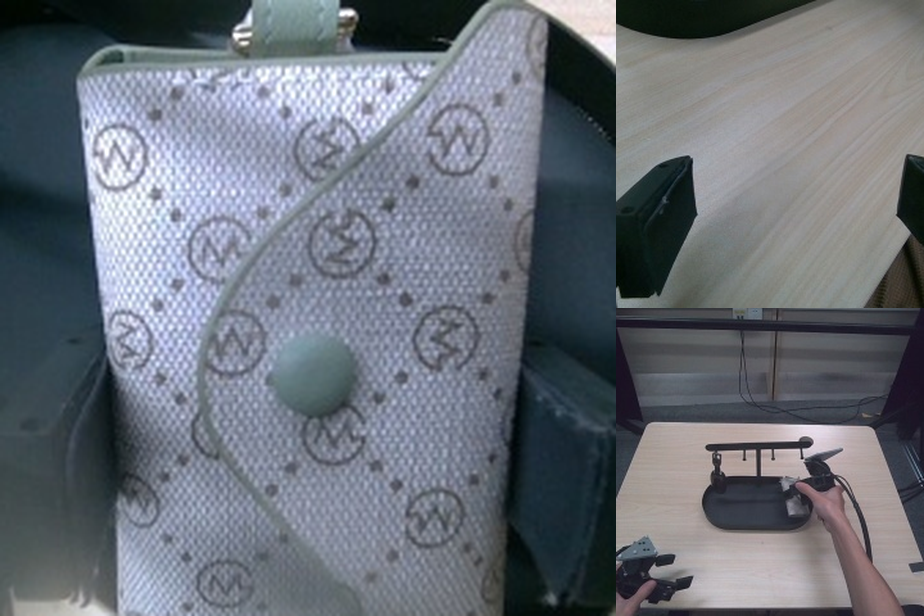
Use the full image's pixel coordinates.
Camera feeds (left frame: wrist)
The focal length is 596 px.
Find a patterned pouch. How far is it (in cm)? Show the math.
Location: (325, 341)
Edges: (107, 328), (521, 328)
Size in pixels = 521 − 107 = 414 px
Actual size ≈ 5.4 cm
Depth = focal length × actual size ÷ size in pixels = 596 × 5.4 ÷ 414 = 7.8 cm
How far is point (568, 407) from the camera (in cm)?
7.3
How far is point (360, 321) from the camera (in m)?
0.074
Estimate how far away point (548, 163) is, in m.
0.121
